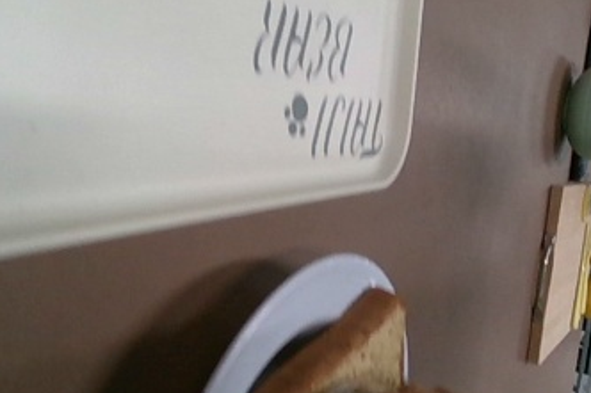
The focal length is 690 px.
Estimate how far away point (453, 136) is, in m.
0.511
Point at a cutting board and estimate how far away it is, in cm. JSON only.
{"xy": [566, 242], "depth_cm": 96.0}
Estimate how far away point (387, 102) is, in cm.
39.7
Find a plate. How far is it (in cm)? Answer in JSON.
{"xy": [323, 288], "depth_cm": 29.5}
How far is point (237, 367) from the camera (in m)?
0.241
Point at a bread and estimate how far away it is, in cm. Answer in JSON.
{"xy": [358, 354], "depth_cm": 30.9}
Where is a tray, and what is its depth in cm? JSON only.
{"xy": [73, 16], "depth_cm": 19.8}
